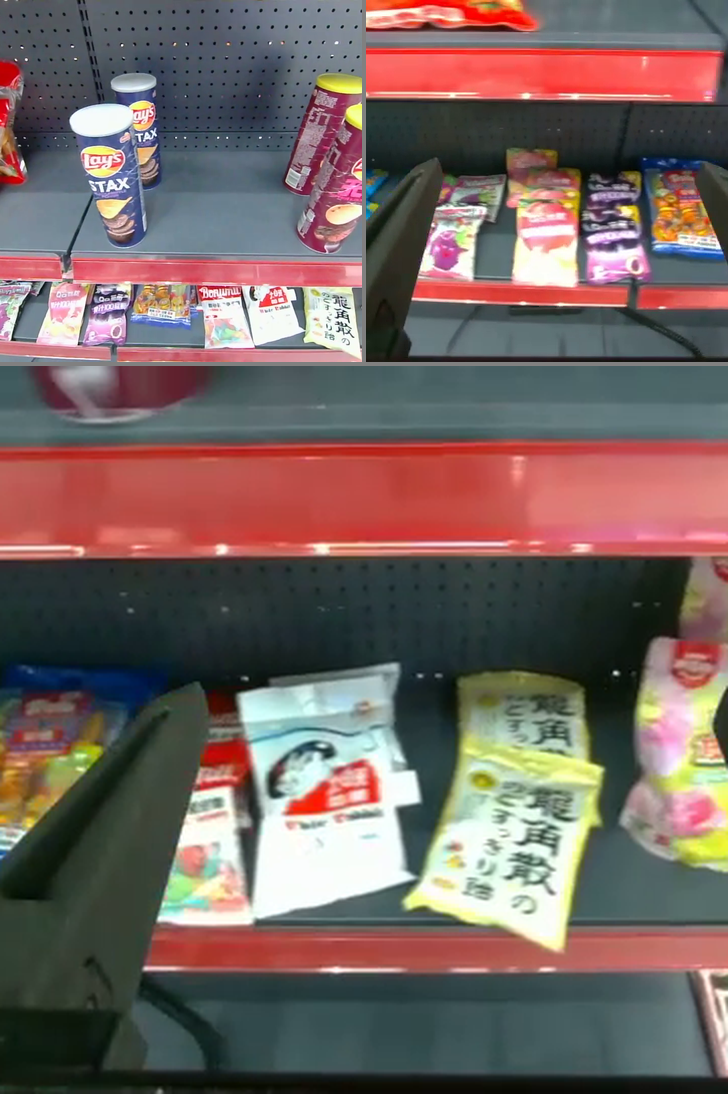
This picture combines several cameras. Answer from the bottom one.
Please work out how wide the white packet at pixel column 320, row 779 is. In millimeters, please. -> 115
Along the viewing direction, how far away is the white packet at pixel column 320, row 779 in millimeters? -> 614
Need the white packet at pixel column 320, row 779's length. In millimeters, please. -> 208
